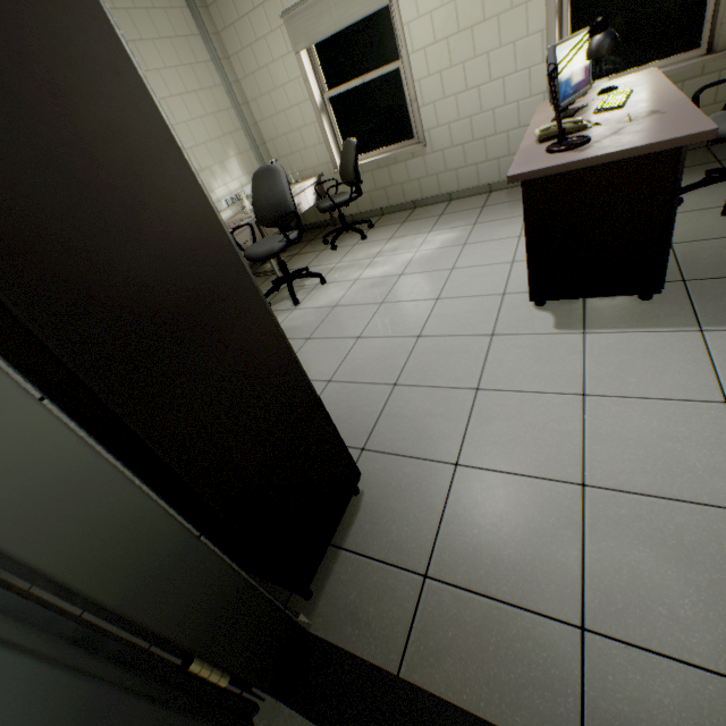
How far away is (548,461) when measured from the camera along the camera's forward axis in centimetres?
154

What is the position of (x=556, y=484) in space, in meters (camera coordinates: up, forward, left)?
(-0.49, 1.46, -0.78)

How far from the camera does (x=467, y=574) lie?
131cm

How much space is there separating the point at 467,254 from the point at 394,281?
0.72 meters

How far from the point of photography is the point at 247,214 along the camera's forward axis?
4434mm

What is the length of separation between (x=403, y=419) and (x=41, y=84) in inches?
69.7

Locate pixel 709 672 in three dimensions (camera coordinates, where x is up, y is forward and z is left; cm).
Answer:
(-81, 95, -91)

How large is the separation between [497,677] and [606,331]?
5.72ft

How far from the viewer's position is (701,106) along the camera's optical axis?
3354 mm

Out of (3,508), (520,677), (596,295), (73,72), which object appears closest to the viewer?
(3,508)

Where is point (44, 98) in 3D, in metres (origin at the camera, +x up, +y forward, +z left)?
(0.49, 0.67, 0.59)

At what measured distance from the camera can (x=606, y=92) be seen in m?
2.61

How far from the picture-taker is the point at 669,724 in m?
0.91

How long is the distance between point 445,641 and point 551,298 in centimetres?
196

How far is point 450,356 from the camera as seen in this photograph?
229 centimetres

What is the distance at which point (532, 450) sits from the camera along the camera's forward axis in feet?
5.26

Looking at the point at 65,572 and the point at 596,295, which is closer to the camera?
the point at 65,572

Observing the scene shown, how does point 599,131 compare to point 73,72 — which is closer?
point 73,72

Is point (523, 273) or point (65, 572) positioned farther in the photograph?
point (523, 273)

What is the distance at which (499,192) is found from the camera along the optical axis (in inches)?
174

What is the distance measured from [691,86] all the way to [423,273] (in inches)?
117

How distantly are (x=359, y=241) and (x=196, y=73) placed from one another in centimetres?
272

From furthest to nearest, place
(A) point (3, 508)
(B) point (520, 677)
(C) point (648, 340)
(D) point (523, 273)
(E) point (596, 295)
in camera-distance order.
(D) point (523, 273) → (E) point (596, 295) → (C) point (648, 340) → (B) point (520, 677) → (A) point (3, 508)
